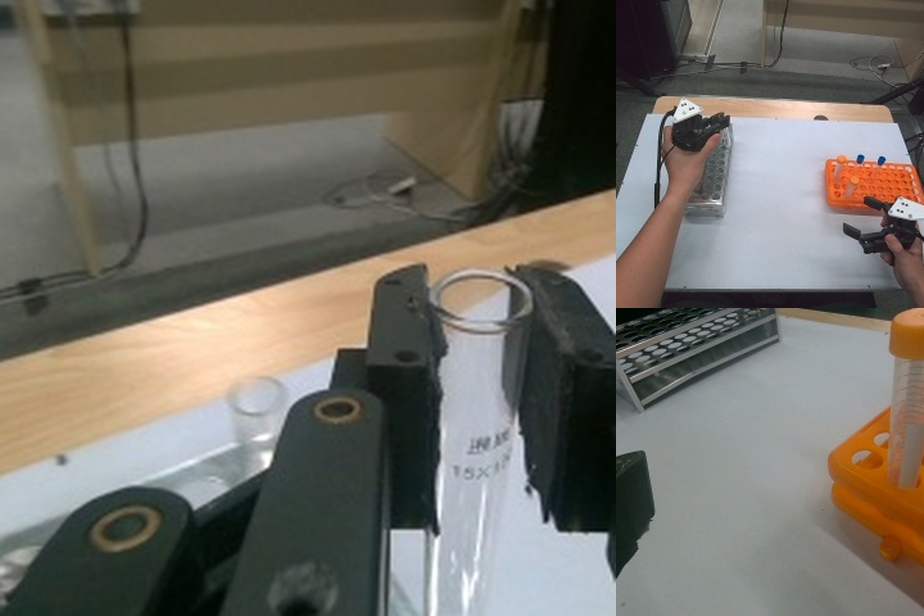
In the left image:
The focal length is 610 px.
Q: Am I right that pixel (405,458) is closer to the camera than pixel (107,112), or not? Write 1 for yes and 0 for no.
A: 1
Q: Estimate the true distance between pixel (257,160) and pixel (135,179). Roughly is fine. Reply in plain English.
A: approx 2 ft
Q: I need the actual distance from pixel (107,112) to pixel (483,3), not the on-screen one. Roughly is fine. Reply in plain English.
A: About 3 ft.
